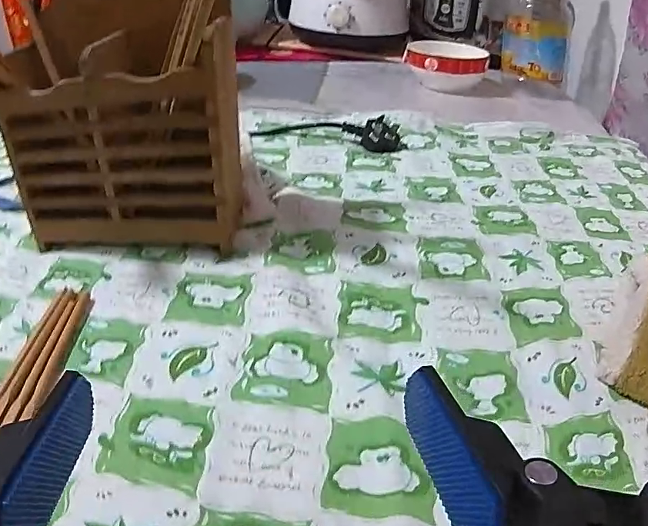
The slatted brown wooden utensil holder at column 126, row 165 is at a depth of 25.7 centimetres.
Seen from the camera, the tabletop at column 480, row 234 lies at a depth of 30.6 centimetres.
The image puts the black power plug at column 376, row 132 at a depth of 41.5 centimetres.
